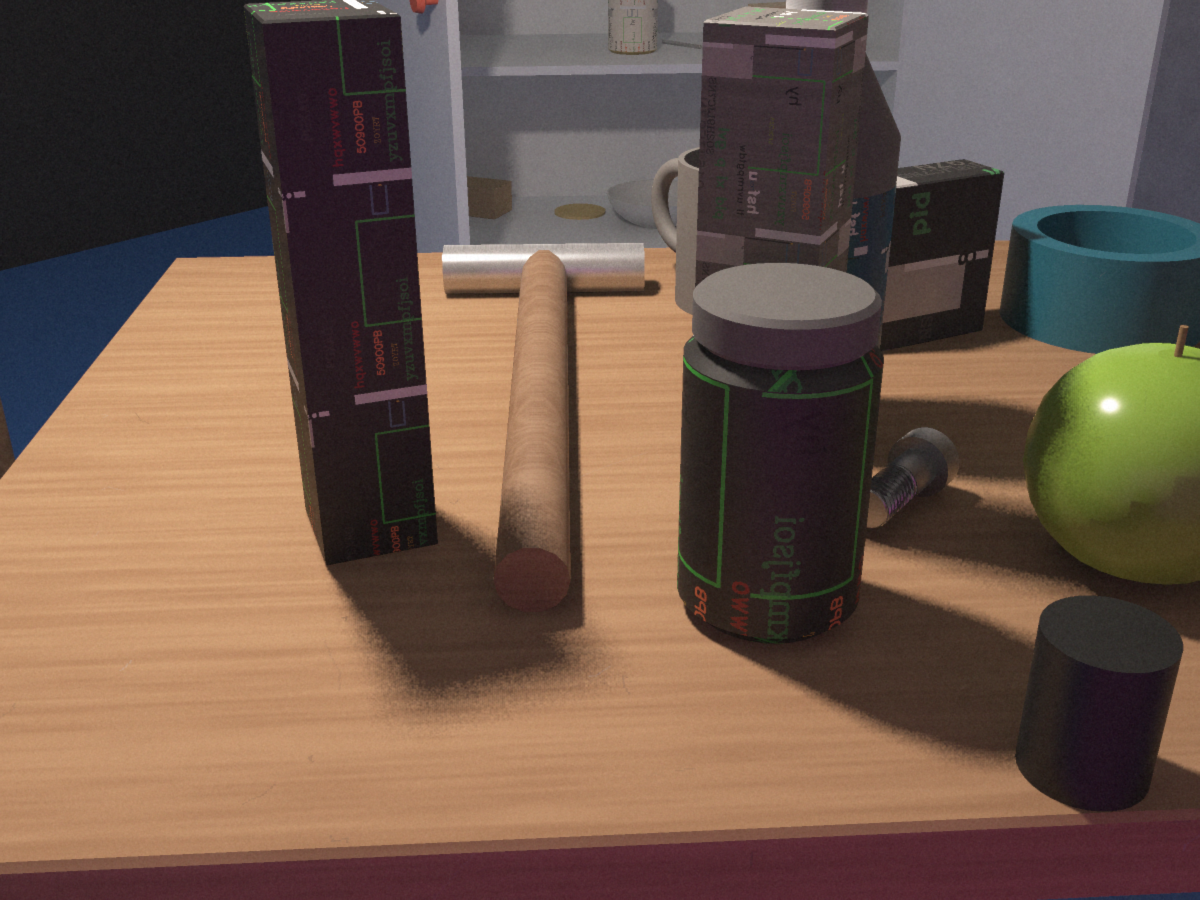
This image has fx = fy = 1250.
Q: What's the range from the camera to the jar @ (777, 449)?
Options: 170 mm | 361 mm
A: 361 mm
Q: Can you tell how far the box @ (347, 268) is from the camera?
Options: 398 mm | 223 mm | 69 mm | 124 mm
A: 398 mm
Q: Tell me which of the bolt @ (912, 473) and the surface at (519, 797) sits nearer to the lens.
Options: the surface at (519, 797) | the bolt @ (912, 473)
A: the surface at (519, 797)
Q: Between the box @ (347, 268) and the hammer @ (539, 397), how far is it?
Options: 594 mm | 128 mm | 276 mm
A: 128 mm
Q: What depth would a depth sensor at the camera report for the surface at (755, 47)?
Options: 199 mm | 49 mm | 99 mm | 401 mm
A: 401 mm
